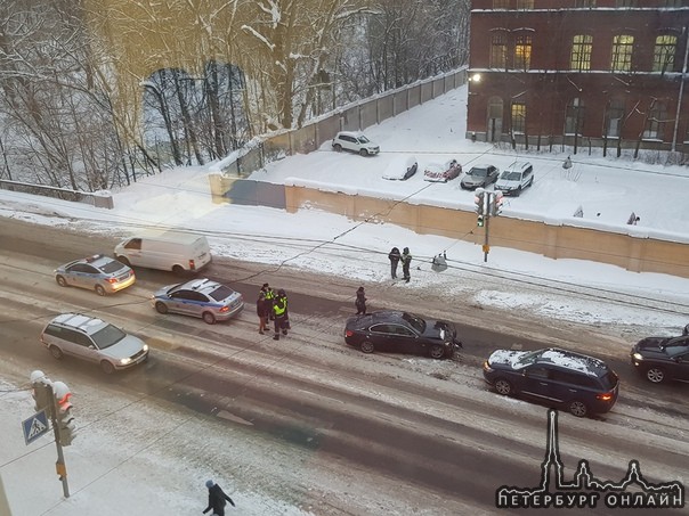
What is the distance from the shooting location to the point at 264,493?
50.1 ft

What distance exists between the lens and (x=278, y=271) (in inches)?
1071

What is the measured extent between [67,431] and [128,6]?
118 ft

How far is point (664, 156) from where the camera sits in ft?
135

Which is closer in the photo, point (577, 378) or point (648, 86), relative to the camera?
point (577, 378)

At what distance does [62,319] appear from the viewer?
2088 centimetres

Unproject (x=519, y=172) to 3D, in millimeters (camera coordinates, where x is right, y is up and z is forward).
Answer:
(9257, 4523, 36656)

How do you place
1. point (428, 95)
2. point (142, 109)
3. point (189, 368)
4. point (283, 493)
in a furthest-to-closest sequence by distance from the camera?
point (428, 95), point (142, 109), point (189, 368), point (283, 493)

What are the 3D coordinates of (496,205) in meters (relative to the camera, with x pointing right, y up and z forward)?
(5.70, 1.96, 25.94)

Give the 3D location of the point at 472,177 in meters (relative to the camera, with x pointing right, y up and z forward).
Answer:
(7.00, 4.42, 37.84)

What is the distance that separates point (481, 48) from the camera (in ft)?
147

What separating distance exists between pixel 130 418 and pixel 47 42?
3371cm

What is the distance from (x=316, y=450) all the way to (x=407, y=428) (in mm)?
2354

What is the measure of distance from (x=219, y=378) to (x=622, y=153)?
32.6 meters

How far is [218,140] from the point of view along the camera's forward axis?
46469 mm

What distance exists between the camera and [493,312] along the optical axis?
23.5m

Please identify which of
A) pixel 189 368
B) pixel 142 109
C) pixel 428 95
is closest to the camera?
pixel 189 368

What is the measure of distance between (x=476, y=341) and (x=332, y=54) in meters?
40.8

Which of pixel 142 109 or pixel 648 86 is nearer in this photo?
pixel 648 86

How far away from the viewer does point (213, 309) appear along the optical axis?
22.5m

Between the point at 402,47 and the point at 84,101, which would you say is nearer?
the point at 84,101

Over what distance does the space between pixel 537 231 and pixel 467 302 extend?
529cm

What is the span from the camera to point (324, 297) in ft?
81.3
